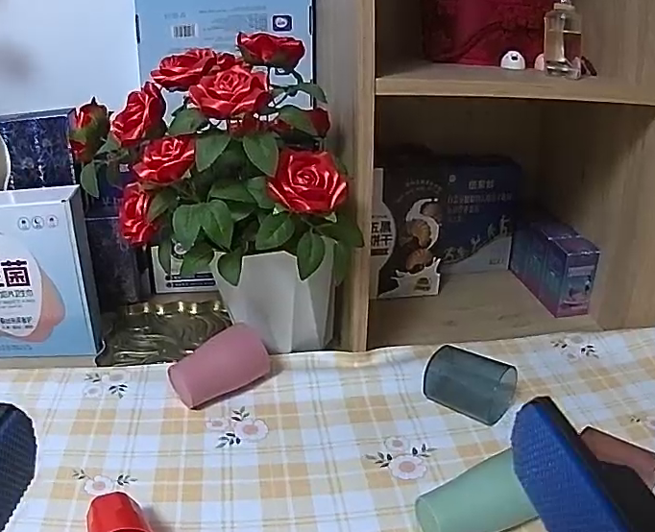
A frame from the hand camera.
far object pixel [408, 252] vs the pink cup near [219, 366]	pixel [408, 252]
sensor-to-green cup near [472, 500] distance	46.5 cm
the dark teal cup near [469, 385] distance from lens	63.6 cm
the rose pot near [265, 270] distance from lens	68.5 cm
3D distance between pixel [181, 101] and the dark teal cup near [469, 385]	45.5 cm
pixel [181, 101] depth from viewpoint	64.2 cm
